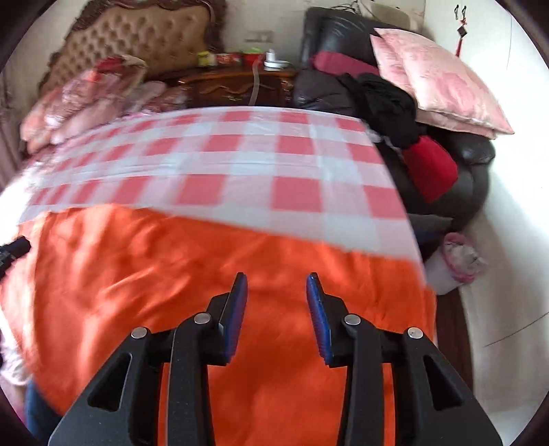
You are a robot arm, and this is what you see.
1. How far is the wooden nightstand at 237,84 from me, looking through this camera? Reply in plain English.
Its depth is about 82.2 cm.
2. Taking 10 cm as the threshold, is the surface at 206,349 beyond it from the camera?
nope
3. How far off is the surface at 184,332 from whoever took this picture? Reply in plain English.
6.4 cm.
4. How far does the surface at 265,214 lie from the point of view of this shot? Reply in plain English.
Close to 21.7 cm.
